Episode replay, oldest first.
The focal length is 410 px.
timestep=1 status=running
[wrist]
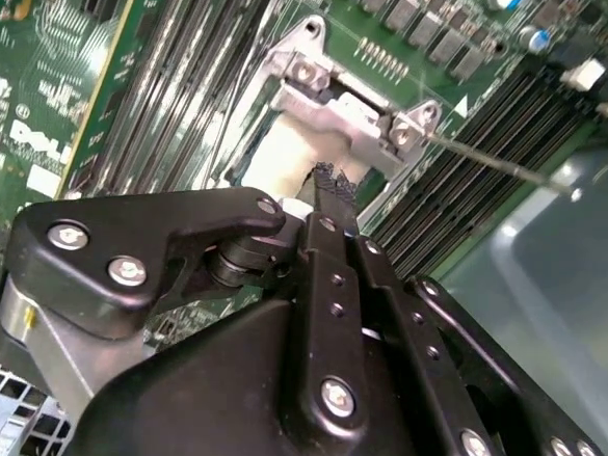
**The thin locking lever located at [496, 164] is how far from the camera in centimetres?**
Estimated at 17.3 centimetres.

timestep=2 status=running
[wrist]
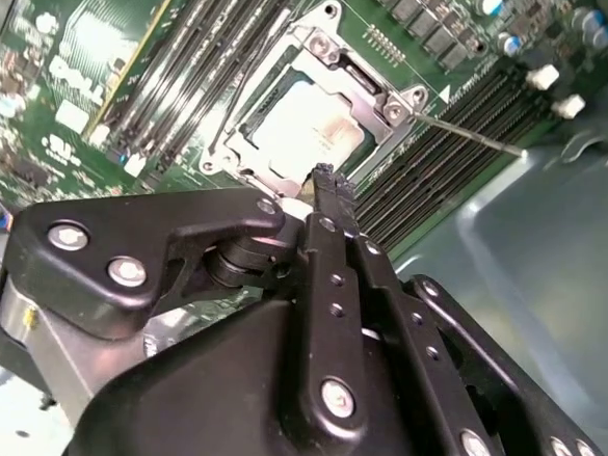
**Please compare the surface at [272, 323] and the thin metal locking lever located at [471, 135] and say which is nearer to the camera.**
It's the surface at [272, 323].

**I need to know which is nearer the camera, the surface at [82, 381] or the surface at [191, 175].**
The closer one is the surface at [82, 381].

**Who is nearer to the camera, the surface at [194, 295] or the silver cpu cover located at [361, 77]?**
The surface at [194, 295] sits closer.

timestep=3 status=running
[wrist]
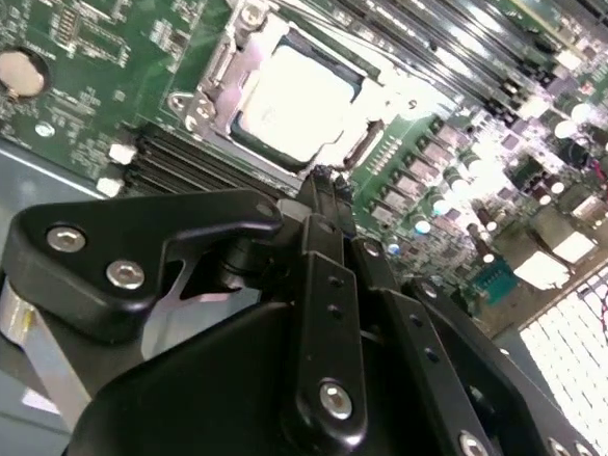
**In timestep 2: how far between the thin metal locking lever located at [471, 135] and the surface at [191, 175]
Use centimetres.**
Straight line: 14.3 centimetres.

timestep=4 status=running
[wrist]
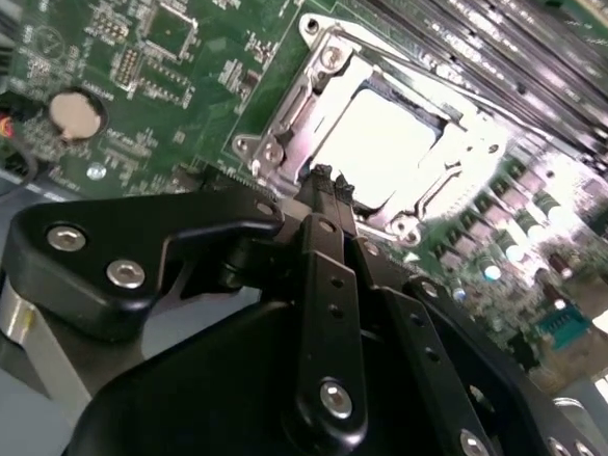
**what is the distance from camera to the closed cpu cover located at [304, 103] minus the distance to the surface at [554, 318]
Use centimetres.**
Something like -7.0 centimetres.

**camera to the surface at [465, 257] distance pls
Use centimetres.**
About 21.4 centimetres from the camera.

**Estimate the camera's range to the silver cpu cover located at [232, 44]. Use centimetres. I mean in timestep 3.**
Approximately 17.2 centimetres.

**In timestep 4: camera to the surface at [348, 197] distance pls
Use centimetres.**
Close to 15.1 centimetres.

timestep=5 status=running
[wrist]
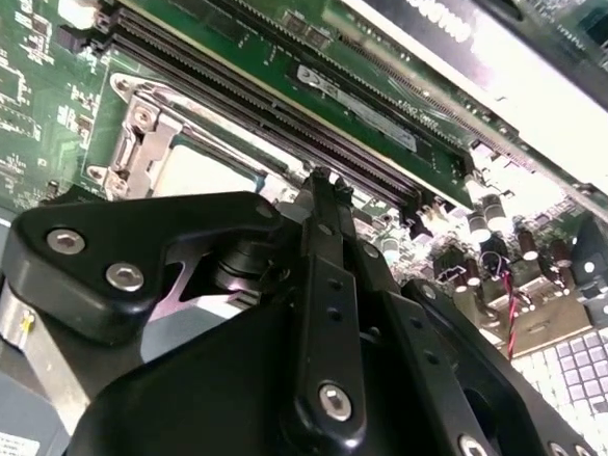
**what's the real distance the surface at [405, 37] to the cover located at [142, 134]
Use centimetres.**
roughly 13.5 centimetres

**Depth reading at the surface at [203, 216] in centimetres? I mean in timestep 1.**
Estimated at 9.4 centimetres.

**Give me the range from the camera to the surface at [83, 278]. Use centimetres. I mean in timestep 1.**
Approximately 6.3 centimetres.

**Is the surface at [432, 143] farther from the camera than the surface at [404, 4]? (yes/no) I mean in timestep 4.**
yes

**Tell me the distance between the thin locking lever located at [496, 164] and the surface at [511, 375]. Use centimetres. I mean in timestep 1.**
Looks like 10.2 centimetres.

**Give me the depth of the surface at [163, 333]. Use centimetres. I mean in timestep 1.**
It's roughly 21.3 centimetres from the lens.

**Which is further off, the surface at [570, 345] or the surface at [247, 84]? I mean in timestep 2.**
I'd go with the surface at [247, 84].

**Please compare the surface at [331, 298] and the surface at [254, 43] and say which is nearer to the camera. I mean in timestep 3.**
The surface at [331, 298] is in front.

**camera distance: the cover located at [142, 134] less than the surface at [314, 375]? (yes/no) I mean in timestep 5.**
no

